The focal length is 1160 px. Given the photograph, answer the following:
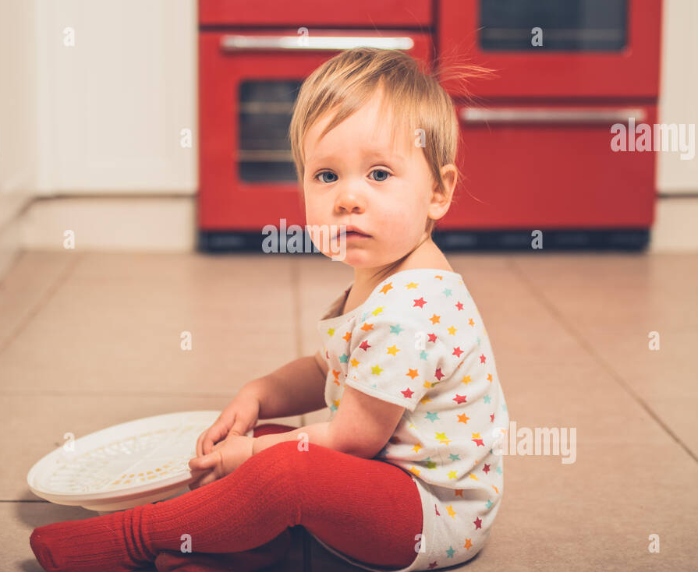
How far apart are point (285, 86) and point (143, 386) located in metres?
1.17

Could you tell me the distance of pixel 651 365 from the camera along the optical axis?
2.00m

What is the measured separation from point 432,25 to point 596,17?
0.40m

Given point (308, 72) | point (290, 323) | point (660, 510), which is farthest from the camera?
point (308, 72)

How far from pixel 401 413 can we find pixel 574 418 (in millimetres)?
636

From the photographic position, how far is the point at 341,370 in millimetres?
1215

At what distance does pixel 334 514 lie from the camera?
1124 millimetres

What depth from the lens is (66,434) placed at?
160cm

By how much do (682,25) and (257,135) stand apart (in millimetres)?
1072

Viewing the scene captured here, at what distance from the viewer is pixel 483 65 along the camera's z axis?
2778 mm

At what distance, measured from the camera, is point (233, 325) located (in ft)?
7.19

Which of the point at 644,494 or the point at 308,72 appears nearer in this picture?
the point at 644,494

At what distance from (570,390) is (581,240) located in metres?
1.17

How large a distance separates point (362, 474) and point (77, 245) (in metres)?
1.90

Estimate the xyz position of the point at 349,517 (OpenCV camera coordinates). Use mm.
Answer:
(0, 225, 1131)

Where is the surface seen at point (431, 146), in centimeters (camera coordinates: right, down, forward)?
(8, -14, 119)

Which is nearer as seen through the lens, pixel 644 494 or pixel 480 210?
pixel 644 494

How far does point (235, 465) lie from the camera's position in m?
1.18

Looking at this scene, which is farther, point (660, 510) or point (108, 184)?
point (108, 184)

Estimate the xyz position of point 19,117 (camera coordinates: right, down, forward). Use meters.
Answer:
(-0.74, -0.38, 2.58)

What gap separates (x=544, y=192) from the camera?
2.86m

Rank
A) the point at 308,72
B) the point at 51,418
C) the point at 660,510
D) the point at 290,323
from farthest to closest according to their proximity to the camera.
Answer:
the point at 308,72
the point at 290,323
the point at 51,418
the point at 660,510

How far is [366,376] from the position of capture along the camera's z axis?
1130 millimetres
